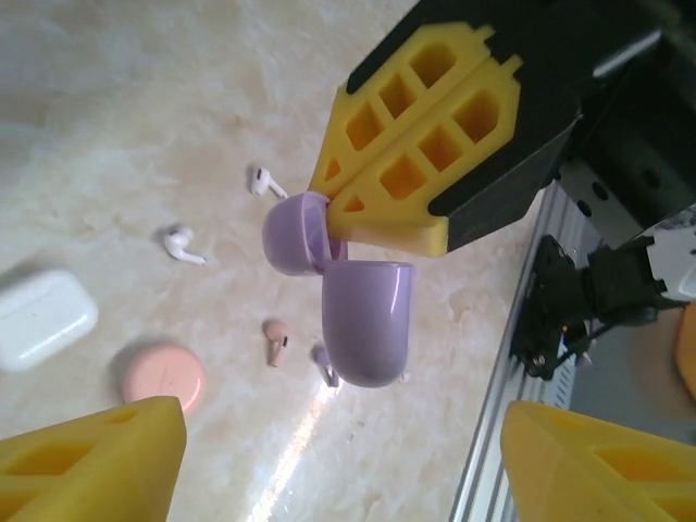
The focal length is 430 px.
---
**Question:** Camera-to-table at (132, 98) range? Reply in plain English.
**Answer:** Somewhere near 0.316 metres.

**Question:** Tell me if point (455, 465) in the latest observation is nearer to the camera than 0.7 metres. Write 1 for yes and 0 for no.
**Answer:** 1

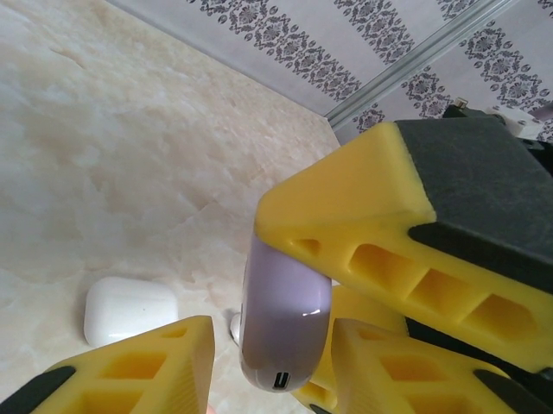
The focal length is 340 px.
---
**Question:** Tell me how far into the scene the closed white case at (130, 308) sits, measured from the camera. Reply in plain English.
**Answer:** About 0.206 metres from the camera.

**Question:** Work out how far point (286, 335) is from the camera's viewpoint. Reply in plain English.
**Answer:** I'd estimate 0.075 metres.

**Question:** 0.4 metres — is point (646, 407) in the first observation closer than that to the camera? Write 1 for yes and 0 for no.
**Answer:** 0

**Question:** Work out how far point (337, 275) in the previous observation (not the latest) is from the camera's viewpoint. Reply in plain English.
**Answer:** About 0.097 metres from the camera.

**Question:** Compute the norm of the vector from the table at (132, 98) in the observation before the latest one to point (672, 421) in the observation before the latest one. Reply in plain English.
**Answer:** About 0.842 metres.

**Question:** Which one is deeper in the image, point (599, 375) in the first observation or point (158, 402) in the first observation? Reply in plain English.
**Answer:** Point (599, 375) in the first observation, it's more distant.

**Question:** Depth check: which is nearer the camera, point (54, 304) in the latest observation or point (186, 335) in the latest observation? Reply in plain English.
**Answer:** Point (186, 335) in the latest observation sits closer.

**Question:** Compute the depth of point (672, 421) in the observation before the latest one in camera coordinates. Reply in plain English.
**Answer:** I'd estimate 0.660 metres.

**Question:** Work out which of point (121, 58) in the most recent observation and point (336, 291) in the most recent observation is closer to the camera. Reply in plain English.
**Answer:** Point (336, 291) in the most recent observation, it seems.

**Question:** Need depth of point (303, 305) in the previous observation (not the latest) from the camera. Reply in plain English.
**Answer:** It's roughly 0.351 metres from the lens.

